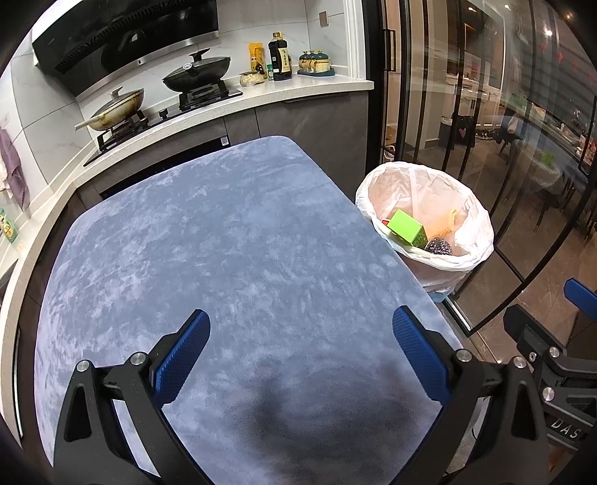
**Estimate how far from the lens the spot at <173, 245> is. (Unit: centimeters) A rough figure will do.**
31 centimetres

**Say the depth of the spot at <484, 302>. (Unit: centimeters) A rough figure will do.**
79 centimetres

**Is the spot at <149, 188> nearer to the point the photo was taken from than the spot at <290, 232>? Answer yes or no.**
no

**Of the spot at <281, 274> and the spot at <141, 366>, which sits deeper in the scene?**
the spot at <281, 274>

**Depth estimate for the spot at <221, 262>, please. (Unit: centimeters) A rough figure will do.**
28 centimetres

